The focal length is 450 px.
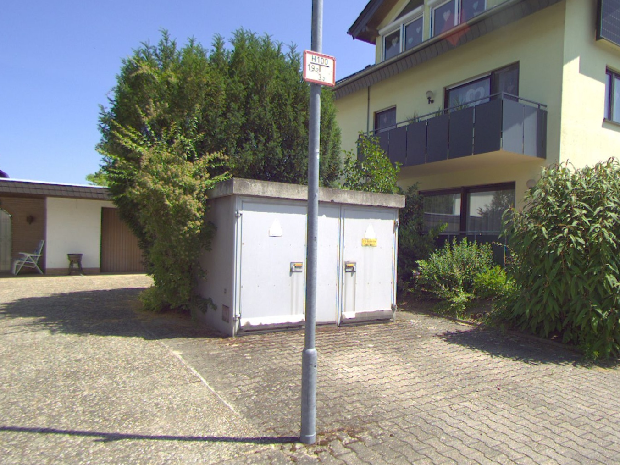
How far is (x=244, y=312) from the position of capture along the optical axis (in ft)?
20.5

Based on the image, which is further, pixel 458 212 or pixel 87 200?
pixel 87 200

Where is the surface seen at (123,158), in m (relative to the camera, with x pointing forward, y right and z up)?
(7.70, -3.11, 1.18)

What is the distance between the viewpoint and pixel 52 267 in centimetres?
1463

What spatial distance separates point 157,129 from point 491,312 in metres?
6.24

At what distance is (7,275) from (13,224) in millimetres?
2705

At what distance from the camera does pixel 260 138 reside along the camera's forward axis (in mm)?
9040

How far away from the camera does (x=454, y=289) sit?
8.25 meters

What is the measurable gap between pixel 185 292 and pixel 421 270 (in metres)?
4.52

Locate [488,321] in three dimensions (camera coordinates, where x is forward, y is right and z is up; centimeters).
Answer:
(728, 294, -140)

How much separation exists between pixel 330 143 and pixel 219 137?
9.78 feet

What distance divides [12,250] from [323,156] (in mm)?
11943

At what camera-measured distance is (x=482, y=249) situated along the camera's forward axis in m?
8.64

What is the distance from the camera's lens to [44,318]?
23.2 ft

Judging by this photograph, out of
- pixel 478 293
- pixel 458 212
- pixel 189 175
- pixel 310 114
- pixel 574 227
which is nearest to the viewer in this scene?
pixel 310 114

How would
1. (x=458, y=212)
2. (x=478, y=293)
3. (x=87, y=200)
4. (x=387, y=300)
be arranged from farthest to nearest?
1. (x=87, y=200)
2. (x=458, y=212)
3. (x=478, y=293)
4. (x=387, y=300)

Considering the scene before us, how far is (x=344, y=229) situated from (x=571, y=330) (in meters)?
3.52

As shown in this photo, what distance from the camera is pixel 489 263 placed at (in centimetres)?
849

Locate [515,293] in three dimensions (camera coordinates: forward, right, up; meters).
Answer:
(6.71, 3.12, -0.89)

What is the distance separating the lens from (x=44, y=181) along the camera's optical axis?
1335 cm

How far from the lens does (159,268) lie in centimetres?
744

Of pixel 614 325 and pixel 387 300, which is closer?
pixel 614 325
